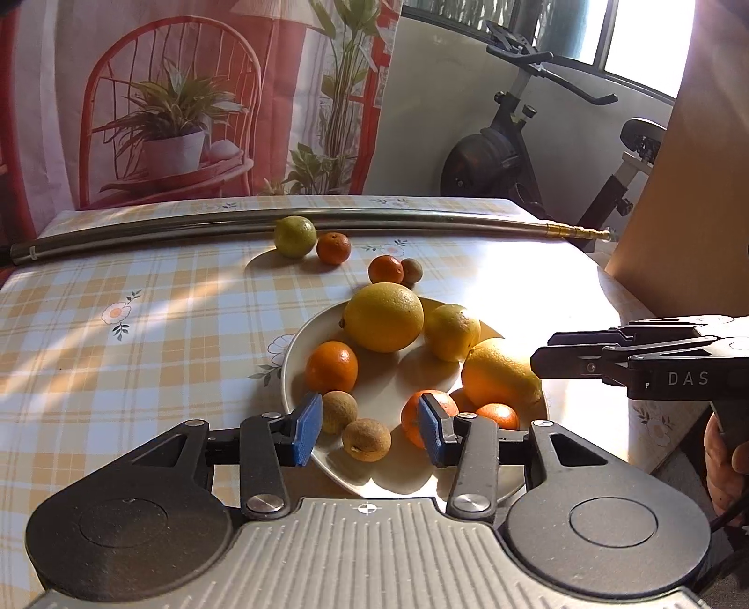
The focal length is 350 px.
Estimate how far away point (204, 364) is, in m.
0.248
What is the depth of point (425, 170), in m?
1.570
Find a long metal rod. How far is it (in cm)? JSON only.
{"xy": [84, 241], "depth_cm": 31.5}
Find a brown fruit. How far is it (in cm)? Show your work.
Position in the image: (365, 438)
Opposite edges: (341, 440), (391, 440)
Size in the image = 391 - 341 = 50 px
Real size ≈ 2.9 cm
Distance = focal length · real size / size in the image = 350 · 2.9 / 50 = 20.3 cm
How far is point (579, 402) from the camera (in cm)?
28.0
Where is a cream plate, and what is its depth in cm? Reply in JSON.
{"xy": [388, 379], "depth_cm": 26.4}
